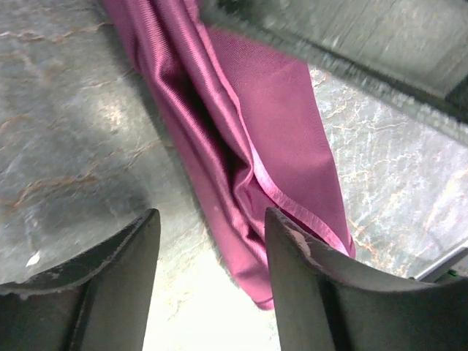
Operator: The cloth @ (232,91): nearer than 1 inch to the end effector's fingertips?
Robot: No.
